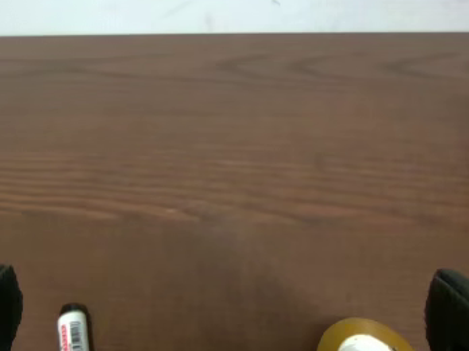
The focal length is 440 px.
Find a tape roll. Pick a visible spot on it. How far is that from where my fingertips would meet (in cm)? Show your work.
Where the fingertips would meet: at (215, 291), depth ≈ 9.5 cm
Tape roll: at (357, 338), depth ≈ 23.2 cm
Ahead = object depth − fingertip depth = 23.2 − 9.5 = 13.7 cm
Right of the fingertips ≈ 7.5 cm
Down from the fingertips ≈ 7.4 cm
Straight-line distance = √(ahead² + right² + down²) = √(13.7² + 7.5² + 7.4²) = 17.3 cm
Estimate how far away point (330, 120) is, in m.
0.430
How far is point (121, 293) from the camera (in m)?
0.282
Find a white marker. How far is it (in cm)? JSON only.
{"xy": [73, 323], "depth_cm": 25.1}
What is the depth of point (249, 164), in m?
0.382
